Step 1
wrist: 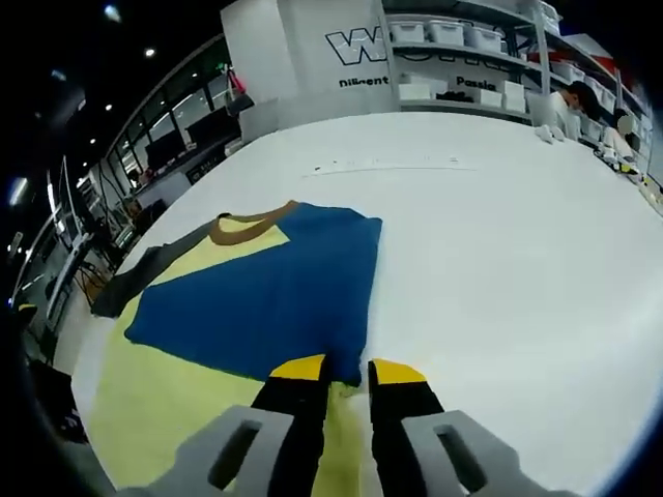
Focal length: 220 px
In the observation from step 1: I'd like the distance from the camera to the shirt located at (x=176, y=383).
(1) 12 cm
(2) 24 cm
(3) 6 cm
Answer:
1
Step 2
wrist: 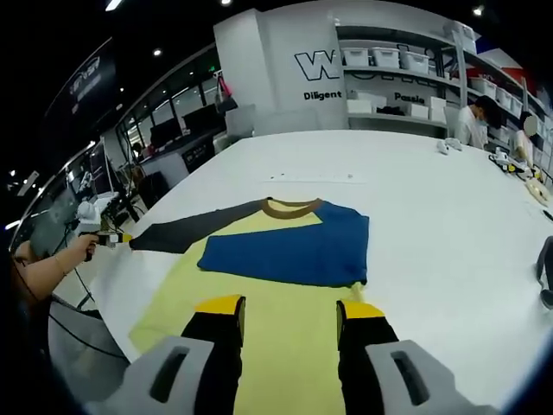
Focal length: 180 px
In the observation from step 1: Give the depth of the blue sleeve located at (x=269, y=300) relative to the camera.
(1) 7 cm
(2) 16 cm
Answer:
2
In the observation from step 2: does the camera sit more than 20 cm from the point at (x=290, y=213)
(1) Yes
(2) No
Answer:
1
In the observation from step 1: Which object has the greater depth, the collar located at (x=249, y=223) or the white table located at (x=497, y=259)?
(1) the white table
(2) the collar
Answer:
2
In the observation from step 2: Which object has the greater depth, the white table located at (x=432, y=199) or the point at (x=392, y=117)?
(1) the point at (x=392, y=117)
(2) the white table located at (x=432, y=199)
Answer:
1
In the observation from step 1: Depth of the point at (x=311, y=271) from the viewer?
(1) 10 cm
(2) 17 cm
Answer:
2
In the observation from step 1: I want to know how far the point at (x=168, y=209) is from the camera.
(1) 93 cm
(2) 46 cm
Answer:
2
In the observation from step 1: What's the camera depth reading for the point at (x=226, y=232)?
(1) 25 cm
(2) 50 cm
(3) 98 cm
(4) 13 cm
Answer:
1
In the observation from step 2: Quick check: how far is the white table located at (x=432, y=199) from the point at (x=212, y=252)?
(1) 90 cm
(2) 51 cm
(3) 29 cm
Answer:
2
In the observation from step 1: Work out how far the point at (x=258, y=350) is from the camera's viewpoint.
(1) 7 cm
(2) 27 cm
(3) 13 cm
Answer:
3
